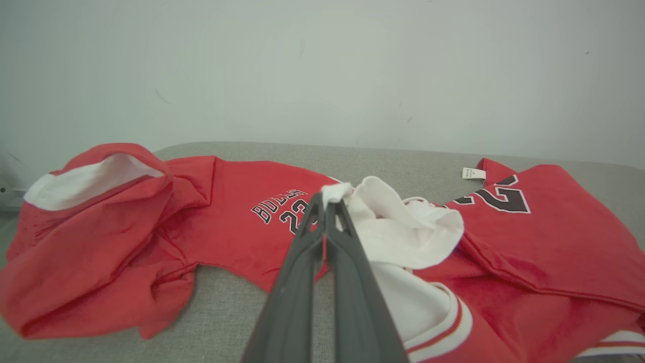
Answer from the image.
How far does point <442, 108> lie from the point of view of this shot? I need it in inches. Roughly 22.3 inches.
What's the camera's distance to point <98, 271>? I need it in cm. Roughly 15.2 centimeters.
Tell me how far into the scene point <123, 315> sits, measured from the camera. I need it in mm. Roughly 150 millimeters.
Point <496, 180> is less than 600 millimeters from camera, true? Yes.
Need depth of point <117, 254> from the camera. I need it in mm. Roughly 163 millimeters.
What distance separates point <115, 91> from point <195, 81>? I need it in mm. Roughly 180 millimeters.
